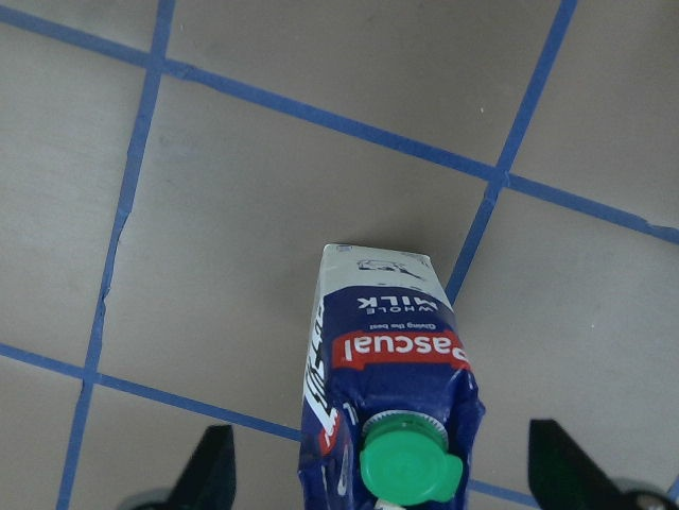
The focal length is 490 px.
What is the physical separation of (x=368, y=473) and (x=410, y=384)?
3.4 cm

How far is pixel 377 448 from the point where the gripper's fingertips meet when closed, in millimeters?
14

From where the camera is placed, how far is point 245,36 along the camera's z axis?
0.312 meters

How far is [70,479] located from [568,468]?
0.430 metres

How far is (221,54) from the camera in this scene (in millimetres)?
315

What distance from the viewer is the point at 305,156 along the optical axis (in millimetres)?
332

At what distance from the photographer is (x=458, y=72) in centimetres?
31.5

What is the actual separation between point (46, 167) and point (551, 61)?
1.130ft

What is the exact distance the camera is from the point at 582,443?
0.391m

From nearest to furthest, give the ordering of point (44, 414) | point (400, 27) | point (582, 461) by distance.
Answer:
1. point (582, 461)
2. point (400, 27)
3. point (44, 414)

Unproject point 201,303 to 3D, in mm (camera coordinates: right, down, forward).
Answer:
(-107, 38, 363)

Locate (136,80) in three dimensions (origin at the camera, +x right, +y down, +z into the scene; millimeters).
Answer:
(-137, -112, 320)

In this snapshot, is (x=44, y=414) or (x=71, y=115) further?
(x=44, y=414)

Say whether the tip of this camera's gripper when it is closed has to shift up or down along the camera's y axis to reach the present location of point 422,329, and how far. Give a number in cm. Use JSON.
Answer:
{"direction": "up", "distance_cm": 2.8}

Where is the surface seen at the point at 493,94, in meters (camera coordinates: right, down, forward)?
(0.096, -0.102, 0.319)

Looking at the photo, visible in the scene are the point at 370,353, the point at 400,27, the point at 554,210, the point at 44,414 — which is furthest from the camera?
the point at 44,414

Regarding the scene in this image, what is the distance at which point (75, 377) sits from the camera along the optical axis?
1.255ft

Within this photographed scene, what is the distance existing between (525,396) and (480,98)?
227 millimetres

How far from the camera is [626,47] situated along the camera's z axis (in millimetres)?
309

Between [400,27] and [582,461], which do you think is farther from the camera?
[400,27]

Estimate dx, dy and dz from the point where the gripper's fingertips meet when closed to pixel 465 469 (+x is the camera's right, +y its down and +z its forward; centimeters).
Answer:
(3.1, 1.6, 1.2)

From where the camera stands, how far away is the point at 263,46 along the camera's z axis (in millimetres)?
313

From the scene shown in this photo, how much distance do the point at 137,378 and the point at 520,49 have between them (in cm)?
36.2

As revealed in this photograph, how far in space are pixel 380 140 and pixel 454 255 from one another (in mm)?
97

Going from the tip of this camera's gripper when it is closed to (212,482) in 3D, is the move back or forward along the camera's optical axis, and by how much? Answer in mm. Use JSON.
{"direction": "back", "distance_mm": 39}

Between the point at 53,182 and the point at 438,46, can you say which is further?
the point at 53,182

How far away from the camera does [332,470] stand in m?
0.201
